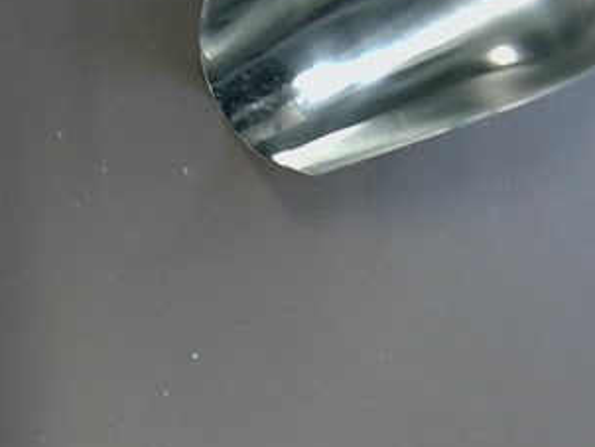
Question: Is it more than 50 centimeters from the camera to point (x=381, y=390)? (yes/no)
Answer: No

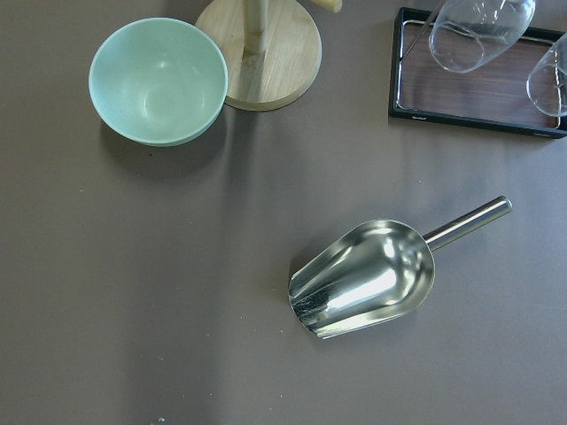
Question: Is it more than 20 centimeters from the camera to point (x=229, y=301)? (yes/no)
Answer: Yes

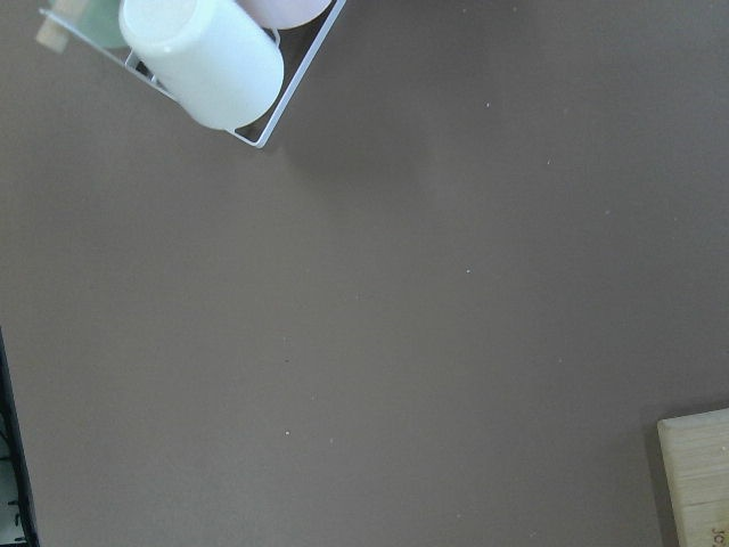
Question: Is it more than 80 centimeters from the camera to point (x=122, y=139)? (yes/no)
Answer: No

